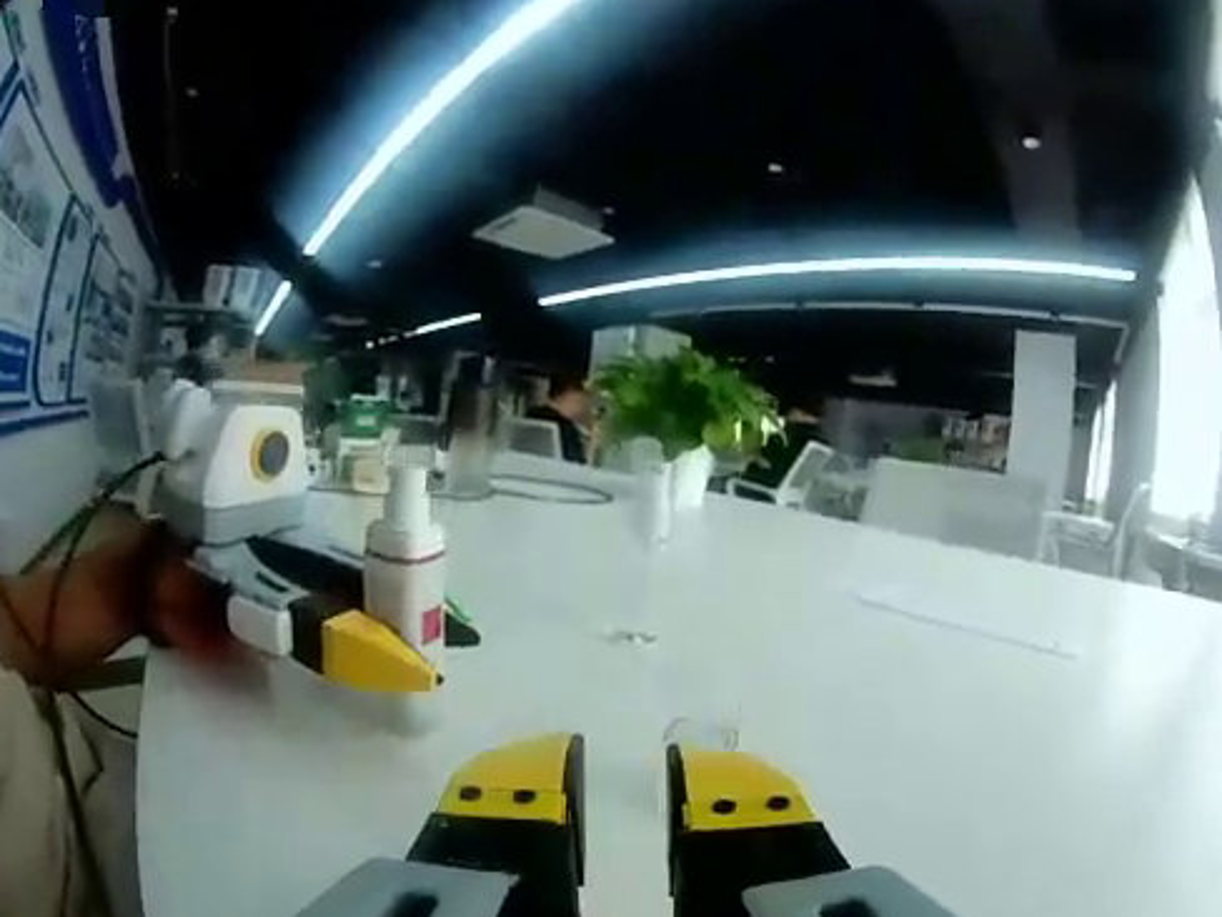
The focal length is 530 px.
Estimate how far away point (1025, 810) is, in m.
0.157
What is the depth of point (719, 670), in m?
0.315
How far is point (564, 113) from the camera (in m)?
2.466
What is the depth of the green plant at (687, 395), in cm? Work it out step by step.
Physical size ≈ 18.9 cm
Endpoints: (686, 349), (690, 449)
Apparent size = √((690 − 686)² + (449 − 349)²) = 100 px
Distance from the camera = focal length × physical size / apparent size = 530 × 18.9 / 100 = 100.2 cm
